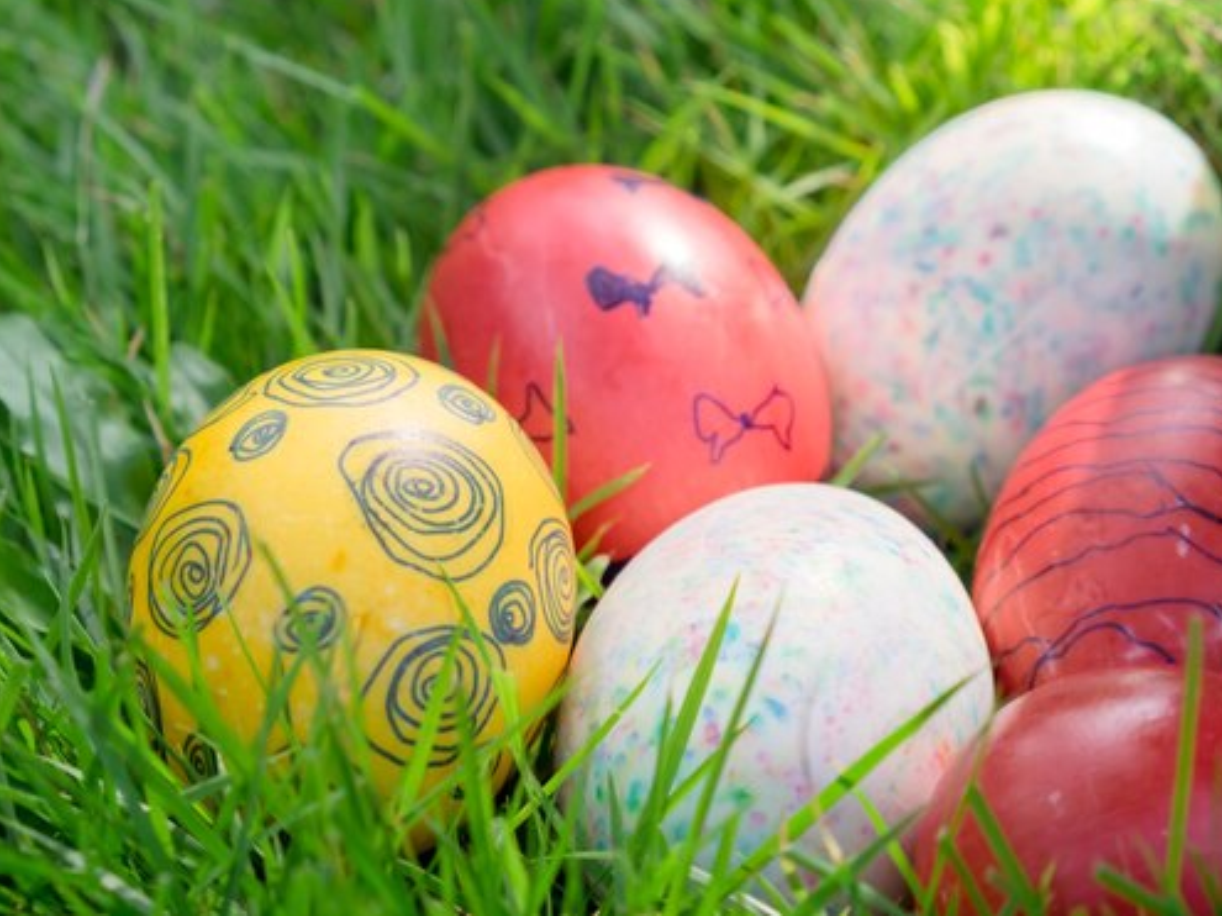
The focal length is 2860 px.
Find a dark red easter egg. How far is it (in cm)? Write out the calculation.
Pixel: (633, 344)
Endpoints: (470, 216), (815, 477)
Size in pixels = √((815 − 470)² + (477 − 216)²) = 433 px
Real size ≈ 4.7 cm
Distance = focal length × real size / size in pixels = 2860 × 4.7 / 433 = 31.0 cm
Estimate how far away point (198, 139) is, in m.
0.37
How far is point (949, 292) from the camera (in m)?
0.32
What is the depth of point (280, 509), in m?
0.27
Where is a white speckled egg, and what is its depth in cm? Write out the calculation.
Pixel: (1013, 282)
Endpoints: (835, 435), (1181, 134)
Size in pixels = √((1181 − 835)² + (435 − 134)²) = 459 px
Real size ≈ 5.1 cm
Distance = focal length × real size / size in pixels = 2860 × 5.1 / 459 = 31.8 cm
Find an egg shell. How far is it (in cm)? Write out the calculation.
Pixel: (356, 559)
Endpoints: (129, 588), (569, 534)
Size in pixels = √((569 − 129)² + (588 − 534)²) = 443 px
Real size ≈ 4.2 cm
Distance = focal length × real size / size in pixels = 2860 × 4.2 / 443 = 27.1 cm
